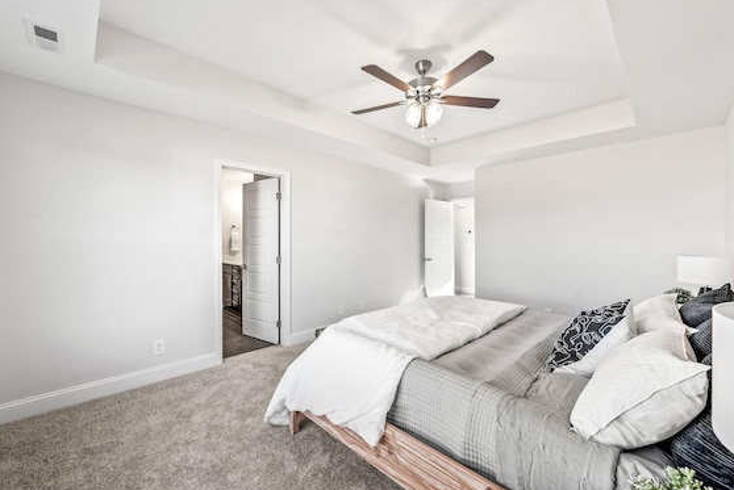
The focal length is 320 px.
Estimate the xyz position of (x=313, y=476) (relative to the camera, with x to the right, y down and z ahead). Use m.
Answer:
(-0.28, 1.22, 1.72)

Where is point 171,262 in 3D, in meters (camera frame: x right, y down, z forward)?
(-1.75, 0.15, 2.89)

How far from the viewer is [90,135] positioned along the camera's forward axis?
97.1 inches

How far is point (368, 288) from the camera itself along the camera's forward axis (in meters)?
4.68

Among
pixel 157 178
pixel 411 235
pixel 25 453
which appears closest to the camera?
pixel 25 453

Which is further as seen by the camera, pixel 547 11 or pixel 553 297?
pixel 553 297

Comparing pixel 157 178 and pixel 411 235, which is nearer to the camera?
pixel 157 178

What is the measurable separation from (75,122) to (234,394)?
2405 millimetres

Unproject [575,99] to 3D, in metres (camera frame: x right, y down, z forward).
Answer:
(1.96, -1.38, 3.01)

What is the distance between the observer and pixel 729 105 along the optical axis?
8.30 ft

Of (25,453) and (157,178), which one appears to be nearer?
(25,453)

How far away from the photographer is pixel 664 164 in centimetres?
329

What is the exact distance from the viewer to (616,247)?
3.60 m

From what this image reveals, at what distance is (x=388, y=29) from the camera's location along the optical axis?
6.75 ft

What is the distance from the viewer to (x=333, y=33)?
82.6 inches

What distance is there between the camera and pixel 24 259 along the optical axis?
2237mm

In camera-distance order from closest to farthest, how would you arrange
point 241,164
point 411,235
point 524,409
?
1. point 524,409
2. point 241,164
3. point 411,235

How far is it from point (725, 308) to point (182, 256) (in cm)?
335

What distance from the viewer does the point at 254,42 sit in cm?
222

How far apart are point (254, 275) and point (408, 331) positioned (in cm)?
261

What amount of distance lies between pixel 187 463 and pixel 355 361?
3.62ft

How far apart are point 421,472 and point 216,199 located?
110 inches

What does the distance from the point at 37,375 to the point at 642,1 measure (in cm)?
419
